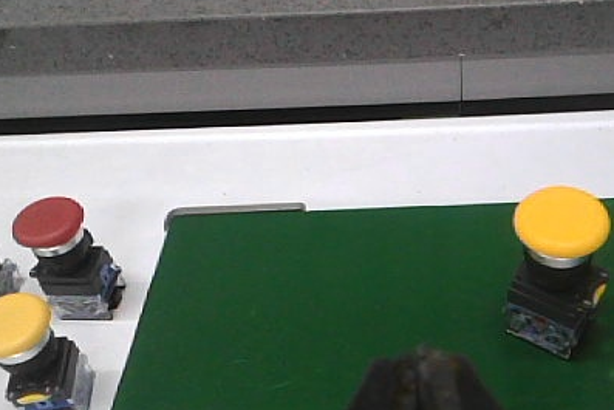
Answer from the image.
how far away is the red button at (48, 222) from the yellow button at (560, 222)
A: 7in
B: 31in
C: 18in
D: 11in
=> D: 11in
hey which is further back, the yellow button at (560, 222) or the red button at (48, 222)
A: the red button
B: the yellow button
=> A: the red button
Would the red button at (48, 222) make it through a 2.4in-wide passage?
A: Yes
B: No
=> A: Yes
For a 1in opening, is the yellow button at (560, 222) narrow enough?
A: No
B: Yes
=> A: No
